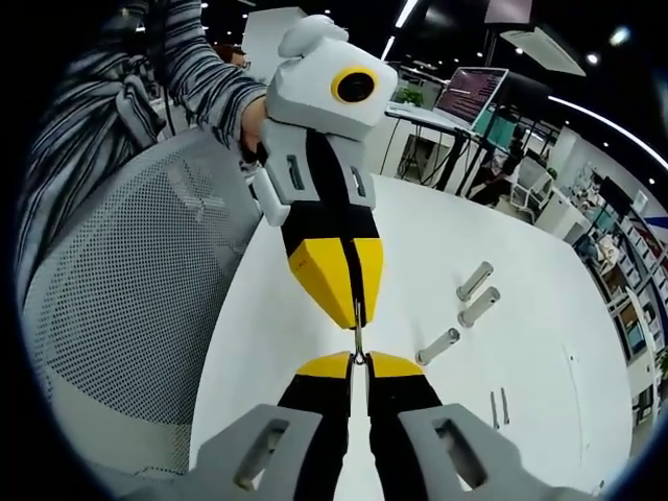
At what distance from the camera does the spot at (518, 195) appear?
That's 1891 millimeters.
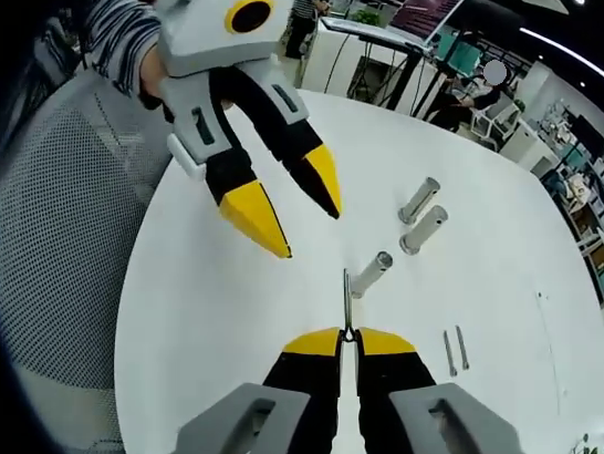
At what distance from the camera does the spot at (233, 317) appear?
That's 177 millimeters.
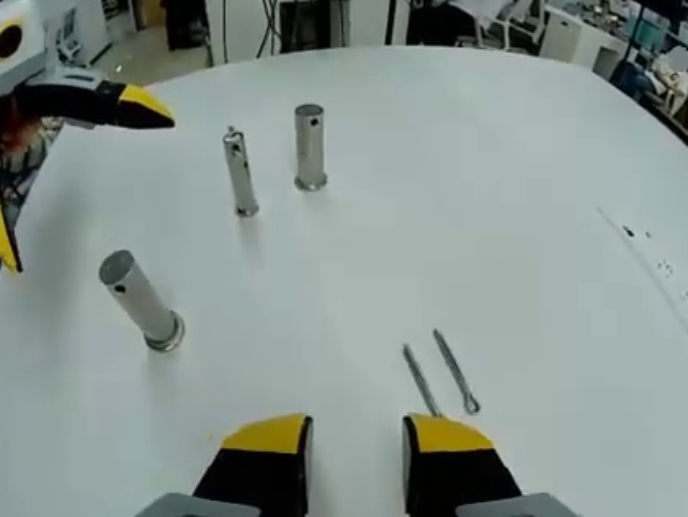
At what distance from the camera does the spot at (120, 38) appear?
That's 3636 millimeters.
